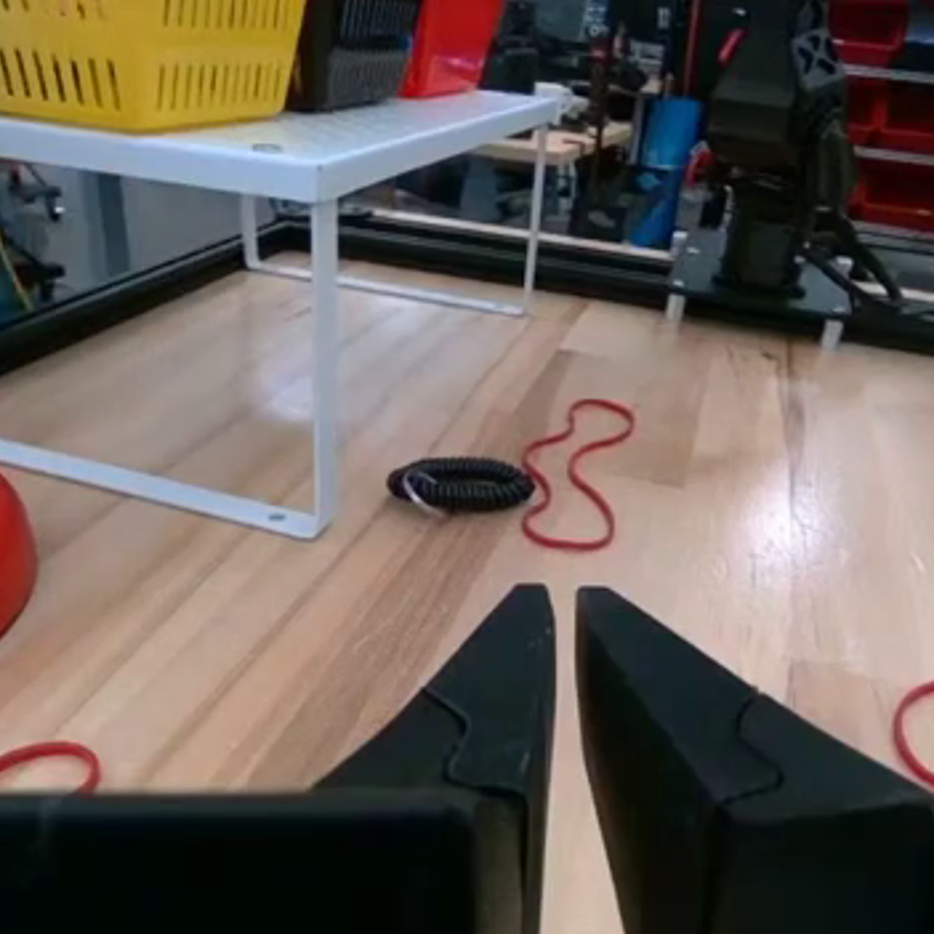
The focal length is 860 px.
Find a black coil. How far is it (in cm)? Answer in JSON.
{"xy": [467, 485], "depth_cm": 35.3}
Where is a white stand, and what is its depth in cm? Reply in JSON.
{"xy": [302, 155], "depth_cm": 26.9}
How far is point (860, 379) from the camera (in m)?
0.533
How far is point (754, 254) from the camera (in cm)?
58.9
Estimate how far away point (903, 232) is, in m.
3.725
